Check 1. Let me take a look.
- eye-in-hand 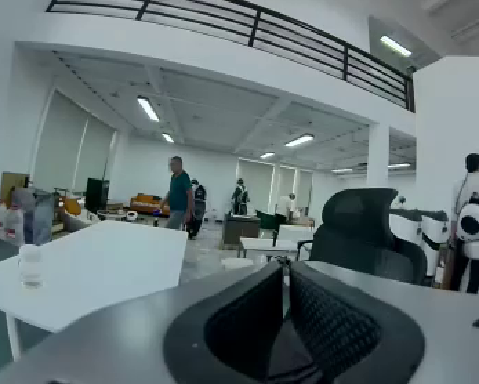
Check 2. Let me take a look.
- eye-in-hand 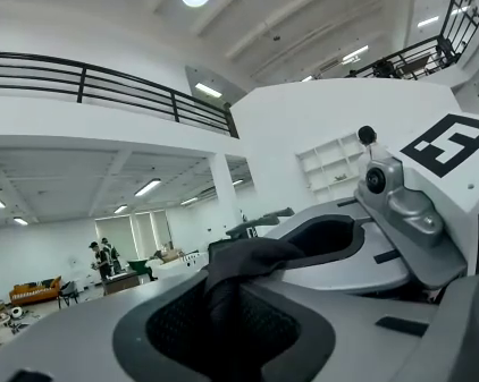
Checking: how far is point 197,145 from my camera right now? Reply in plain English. The depth is 8.4 feet.
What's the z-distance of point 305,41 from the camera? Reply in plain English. Roughly 14.4 feet.
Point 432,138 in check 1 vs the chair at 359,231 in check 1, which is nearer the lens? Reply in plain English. That's the chair at 359,231 in check 1.
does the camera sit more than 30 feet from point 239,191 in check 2 No
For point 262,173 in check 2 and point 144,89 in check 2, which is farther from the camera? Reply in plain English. It's point 262,173 in check 2.
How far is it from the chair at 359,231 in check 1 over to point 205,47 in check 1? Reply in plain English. They're about 7.9 feet apart.
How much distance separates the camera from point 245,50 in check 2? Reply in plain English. Close to 14.7 feet.
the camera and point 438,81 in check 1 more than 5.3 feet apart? Yes
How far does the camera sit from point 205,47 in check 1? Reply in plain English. Estimated at 6.7 feet.
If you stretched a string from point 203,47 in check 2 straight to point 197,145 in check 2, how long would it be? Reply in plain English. 11.4 feet
